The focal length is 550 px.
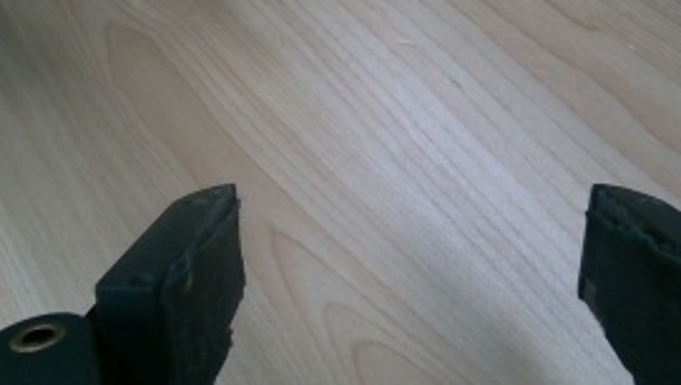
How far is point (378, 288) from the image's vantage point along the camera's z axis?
0.167m

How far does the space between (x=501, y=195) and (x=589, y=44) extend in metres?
0.063

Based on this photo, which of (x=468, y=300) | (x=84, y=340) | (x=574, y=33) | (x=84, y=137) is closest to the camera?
(x=84, y=340)

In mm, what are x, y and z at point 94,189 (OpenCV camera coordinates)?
(-91, -1, 206)

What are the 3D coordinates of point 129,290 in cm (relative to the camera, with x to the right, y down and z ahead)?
(-2.6, 1.2, 6.8)

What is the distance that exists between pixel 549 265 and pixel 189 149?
0.130 metres

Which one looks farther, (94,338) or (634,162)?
(634,162)

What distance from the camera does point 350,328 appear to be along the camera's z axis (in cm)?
16.4

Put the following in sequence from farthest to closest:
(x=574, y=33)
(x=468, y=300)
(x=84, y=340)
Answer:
(x=574, y=33), (x=468, y=300), (x=84, y=340)

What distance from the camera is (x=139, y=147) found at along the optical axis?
209mm

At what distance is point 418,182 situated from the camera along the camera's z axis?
177 mm

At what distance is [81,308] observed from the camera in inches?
7.42

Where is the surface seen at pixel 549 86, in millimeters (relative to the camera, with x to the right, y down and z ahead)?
(70, -35, 179)

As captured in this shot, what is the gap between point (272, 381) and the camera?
163 millimetres

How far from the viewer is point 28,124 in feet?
0.744

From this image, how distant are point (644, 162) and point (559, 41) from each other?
0.052 metres

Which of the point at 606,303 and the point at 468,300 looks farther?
the point at 468,300

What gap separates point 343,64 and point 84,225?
11.0 centimetres

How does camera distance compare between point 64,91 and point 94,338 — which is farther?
point 64,91

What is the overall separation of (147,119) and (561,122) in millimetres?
151

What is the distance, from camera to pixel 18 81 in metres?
0.238

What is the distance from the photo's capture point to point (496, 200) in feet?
0.554
